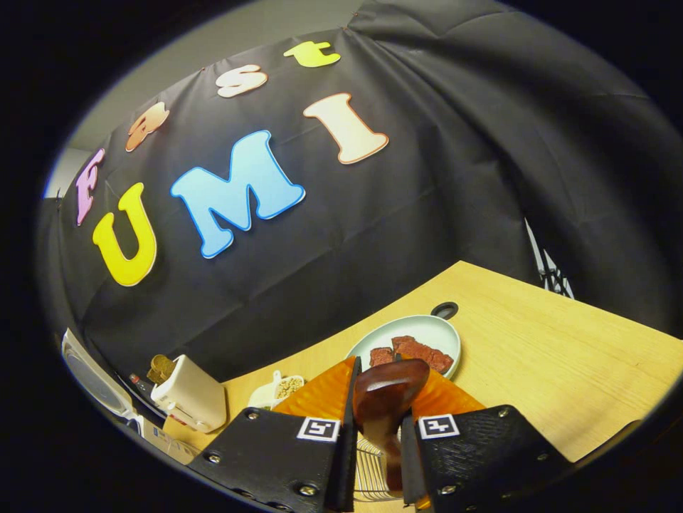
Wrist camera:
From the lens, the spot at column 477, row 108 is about 46.0 cm away.
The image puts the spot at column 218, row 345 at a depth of 60.3 cm.
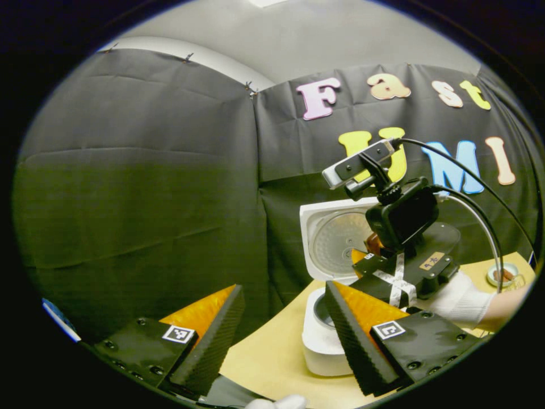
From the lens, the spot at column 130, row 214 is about 54.3 cm away.
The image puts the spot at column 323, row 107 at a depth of 93.4 cm.
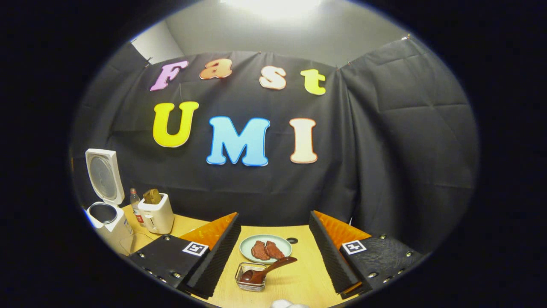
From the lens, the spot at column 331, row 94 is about 84.5 cm away.
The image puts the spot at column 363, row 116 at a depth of 74.0 cm.
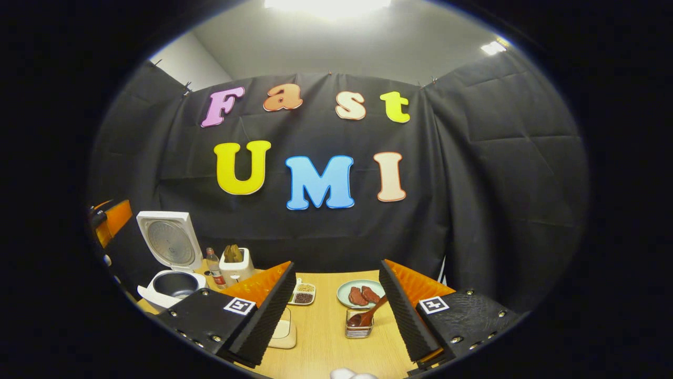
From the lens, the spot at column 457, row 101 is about 67.6 cm away.
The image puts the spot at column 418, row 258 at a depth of 86.3 cm.
